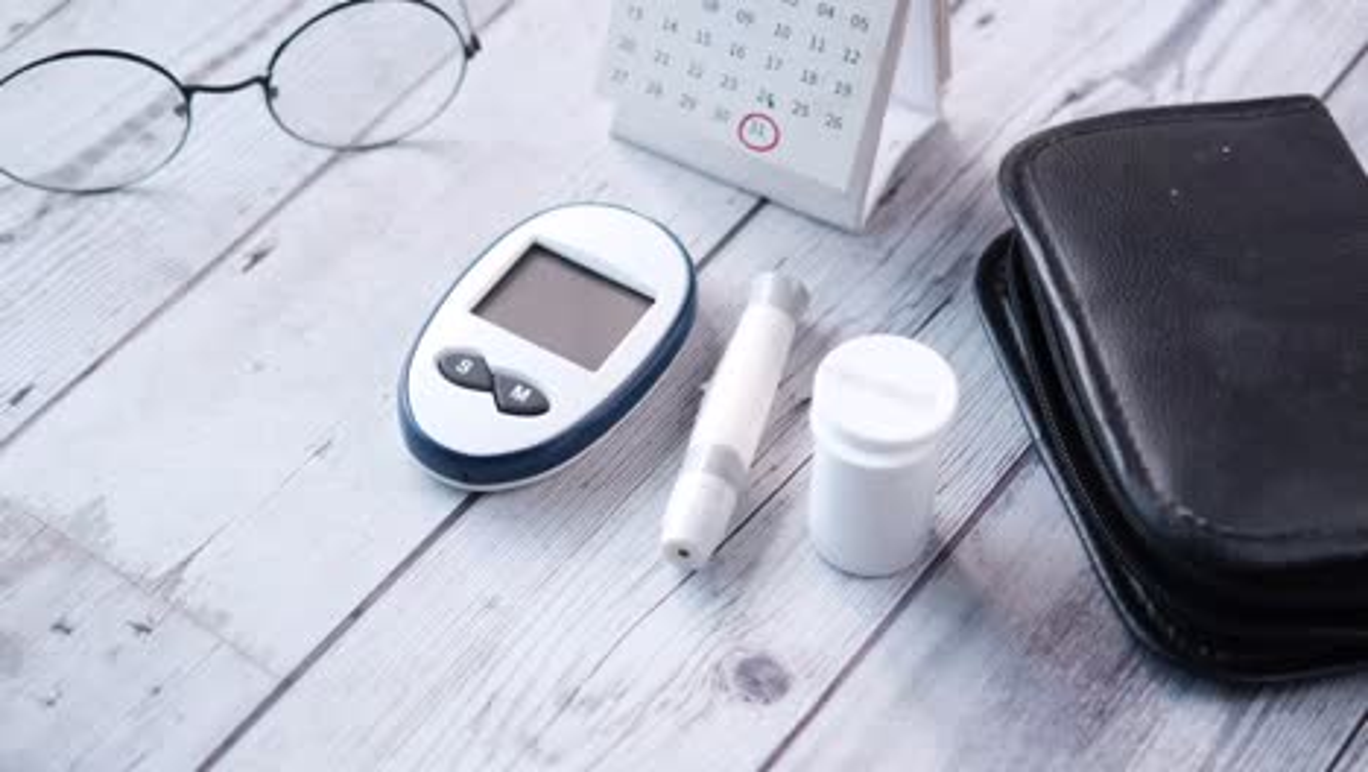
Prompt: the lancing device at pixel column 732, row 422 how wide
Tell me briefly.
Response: Just about 17 mm.

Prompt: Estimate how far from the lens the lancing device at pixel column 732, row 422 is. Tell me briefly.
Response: 704 mm, roughly.

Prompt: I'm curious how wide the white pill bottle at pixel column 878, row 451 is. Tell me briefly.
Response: Around 31 mm, I'd say.

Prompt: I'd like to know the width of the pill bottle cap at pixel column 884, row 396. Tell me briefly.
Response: 36 mm wide.

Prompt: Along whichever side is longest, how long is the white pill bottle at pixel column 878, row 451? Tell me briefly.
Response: Maybe 59 mm.

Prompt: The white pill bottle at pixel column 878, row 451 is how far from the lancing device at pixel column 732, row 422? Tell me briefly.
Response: Somewhere around 63 mm.

